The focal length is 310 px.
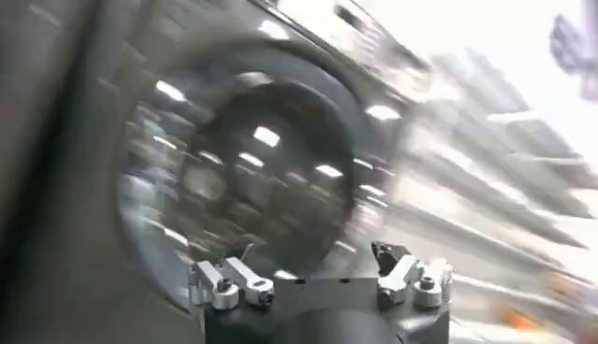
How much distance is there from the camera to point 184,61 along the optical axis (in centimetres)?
58.6

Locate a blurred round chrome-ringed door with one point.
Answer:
[244, 187]

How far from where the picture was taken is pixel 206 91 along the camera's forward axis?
0.63 metres
